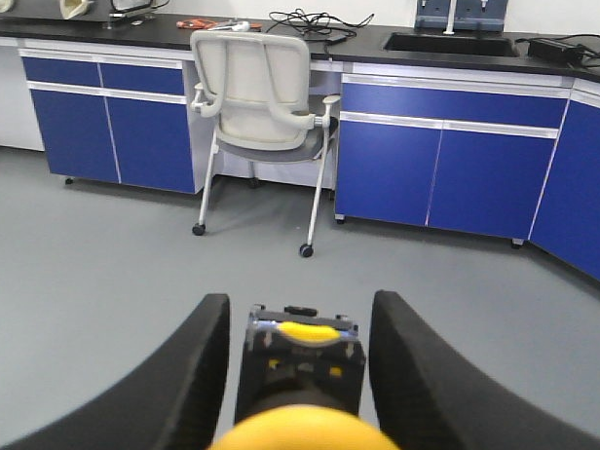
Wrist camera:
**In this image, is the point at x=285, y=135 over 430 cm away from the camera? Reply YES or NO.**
NO

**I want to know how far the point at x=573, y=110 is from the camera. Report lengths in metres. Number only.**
1.665

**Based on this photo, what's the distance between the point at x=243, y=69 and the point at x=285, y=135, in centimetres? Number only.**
28.9

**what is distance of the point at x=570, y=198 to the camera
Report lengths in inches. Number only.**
69.3

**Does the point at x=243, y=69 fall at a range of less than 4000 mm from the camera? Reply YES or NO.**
YES

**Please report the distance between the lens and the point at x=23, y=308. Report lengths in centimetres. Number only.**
167.1

